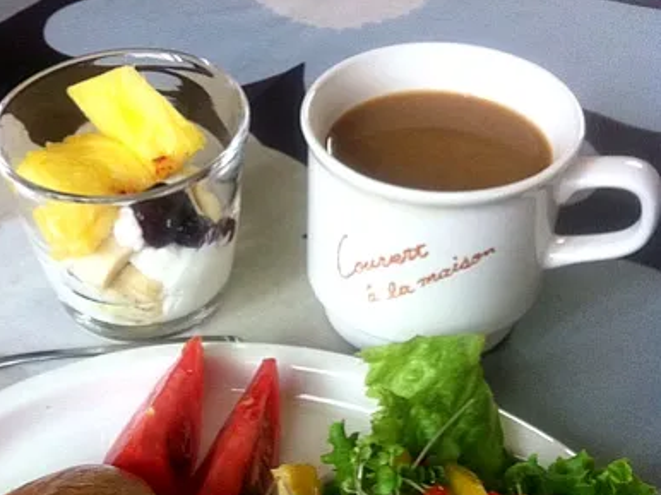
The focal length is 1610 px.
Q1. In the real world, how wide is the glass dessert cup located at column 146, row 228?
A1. 4 in

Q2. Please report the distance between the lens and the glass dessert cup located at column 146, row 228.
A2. 20 in

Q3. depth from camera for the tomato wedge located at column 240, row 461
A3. 19 in

